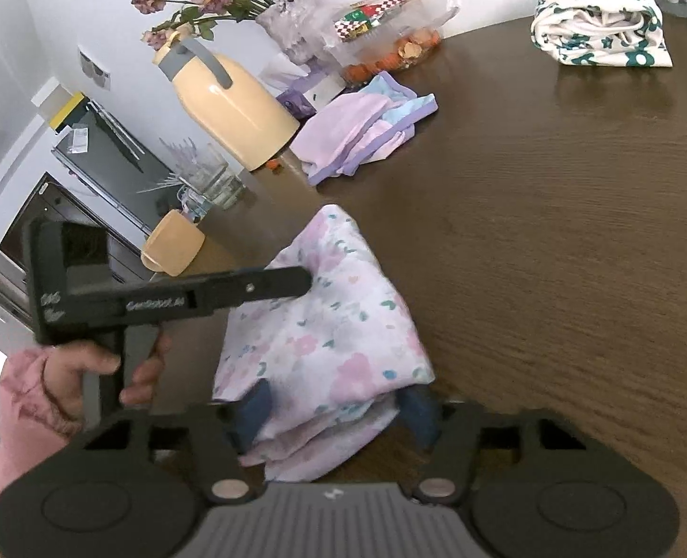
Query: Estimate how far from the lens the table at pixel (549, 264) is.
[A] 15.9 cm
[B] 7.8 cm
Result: A
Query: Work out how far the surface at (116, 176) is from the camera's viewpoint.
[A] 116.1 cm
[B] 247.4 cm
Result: B
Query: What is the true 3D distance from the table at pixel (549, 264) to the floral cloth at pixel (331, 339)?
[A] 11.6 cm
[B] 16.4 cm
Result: A
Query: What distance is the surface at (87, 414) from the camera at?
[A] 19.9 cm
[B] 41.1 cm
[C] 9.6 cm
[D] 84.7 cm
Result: A
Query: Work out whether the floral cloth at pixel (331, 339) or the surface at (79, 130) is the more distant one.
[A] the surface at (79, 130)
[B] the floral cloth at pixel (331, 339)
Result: A
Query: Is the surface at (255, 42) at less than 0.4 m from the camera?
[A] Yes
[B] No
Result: B
